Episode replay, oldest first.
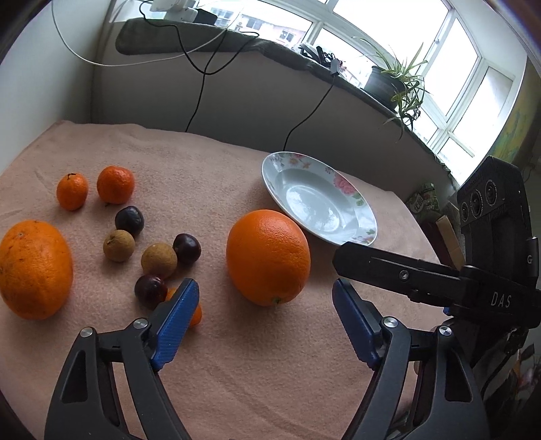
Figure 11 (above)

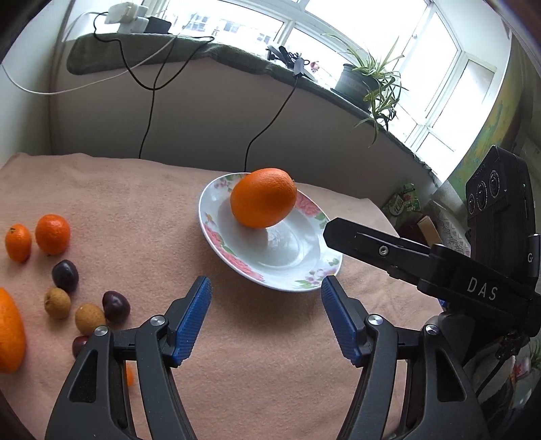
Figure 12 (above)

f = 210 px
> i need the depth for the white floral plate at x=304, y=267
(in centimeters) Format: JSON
{"estimate_cm": 22.4}
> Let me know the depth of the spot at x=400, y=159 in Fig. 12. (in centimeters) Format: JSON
{"estimate_cm": 62.7}
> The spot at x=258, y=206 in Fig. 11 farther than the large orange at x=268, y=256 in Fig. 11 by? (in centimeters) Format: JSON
{"estimate_cm": 11.0}
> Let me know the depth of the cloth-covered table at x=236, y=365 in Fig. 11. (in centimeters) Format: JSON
{"estimate_cm": 11.8}
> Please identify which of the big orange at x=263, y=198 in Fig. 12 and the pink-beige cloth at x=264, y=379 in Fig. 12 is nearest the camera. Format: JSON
{"estimate": "pink-beige cloth"}
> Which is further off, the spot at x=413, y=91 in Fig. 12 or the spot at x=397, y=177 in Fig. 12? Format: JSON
{"estimate": "spot at x=413, y=91 in Fig. 12"}
